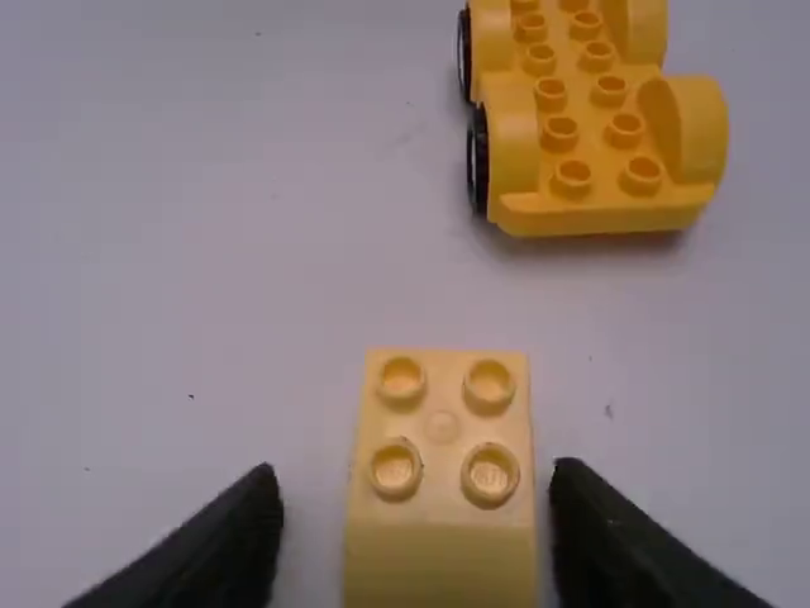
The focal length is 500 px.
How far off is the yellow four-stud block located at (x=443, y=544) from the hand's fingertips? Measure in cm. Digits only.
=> 1.7
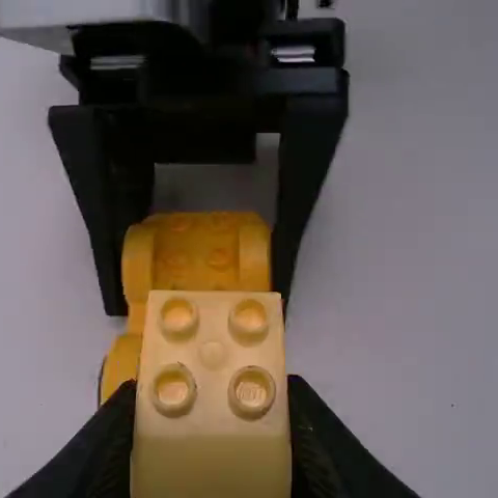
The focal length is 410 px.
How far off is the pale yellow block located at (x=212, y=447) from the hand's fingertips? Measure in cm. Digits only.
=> 1.6
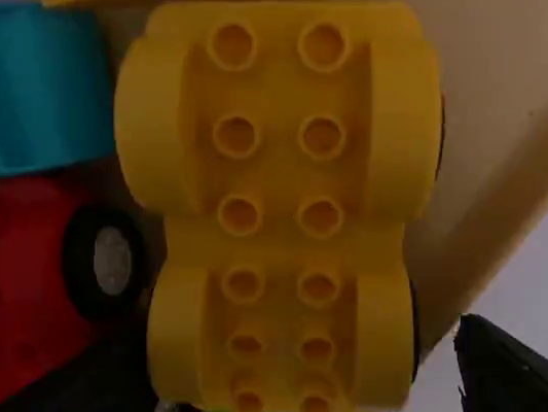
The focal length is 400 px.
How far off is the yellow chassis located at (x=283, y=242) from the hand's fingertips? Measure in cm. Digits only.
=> 2.9
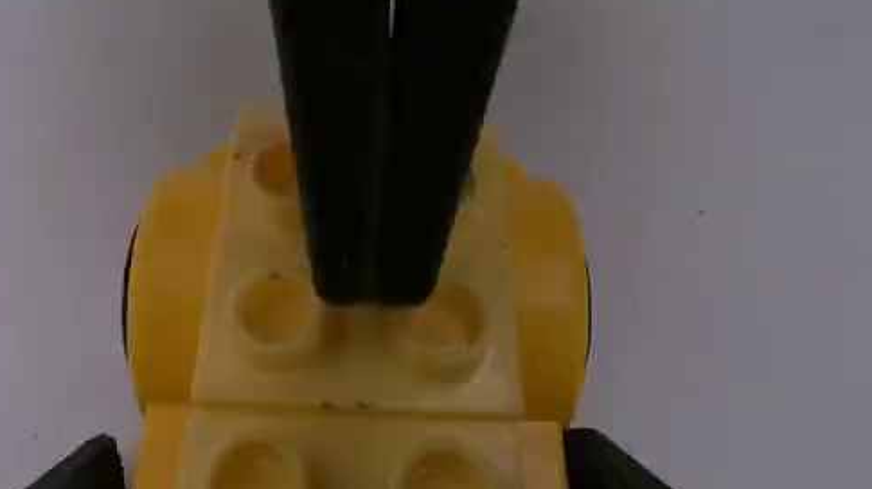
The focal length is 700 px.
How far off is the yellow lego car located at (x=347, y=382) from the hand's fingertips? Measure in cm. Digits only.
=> 3.7
